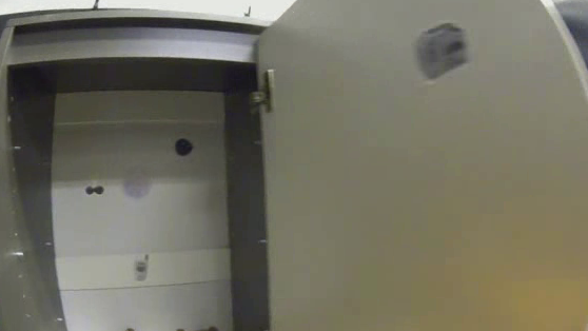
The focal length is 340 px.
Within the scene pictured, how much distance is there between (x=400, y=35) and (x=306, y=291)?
0.930ft

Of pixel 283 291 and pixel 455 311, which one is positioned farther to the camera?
pixel 283 291

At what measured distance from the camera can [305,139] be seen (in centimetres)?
34.6

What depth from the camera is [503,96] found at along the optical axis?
0.157 metres

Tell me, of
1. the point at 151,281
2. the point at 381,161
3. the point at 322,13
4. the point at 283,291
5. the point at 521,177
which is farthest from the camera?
the point at 151,281

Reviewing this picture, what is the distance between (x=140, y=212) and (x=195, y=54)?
1.183 ft

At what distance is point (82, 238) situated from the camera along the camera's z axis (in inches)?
21.25

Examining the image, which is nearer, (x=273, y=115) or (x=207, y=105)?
(x=273, y=115)

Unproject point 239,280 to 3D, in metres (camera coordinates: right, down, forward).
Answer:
(-0.095, 0.235, 0.578)

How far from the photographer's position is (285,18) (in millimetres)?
380

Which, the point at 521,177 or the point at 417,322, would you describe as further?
the point at 417,322

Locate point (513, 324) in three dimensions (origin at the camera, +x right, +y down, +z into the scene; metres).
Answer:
(0.120, 0.087, 0.136)

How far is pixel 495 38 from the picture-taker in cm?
15.7

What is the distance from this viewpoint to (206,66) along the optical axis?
0.481m

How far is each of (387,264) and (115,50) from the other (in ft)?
1.326

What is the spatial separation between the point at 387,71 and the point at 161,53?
29.1 centimetres

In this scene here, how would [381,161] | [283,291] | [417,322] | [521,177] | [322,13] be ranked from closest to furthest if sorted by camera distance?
[521,177] → [417,322] → [381,161] → [322,13] → [283,291]

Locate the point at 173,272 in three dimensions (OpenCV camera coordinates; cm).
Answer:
(-23.1, 23.2, 60.3)

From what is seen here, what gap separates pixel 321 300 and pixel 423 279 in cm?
13.5

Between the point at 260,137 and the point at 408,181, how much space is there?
0.924 feet

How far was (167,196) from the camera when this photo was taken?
62.4 centimetres

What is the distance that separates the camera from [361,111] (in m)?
0.268

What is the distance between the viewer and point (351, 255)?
10.70 inches
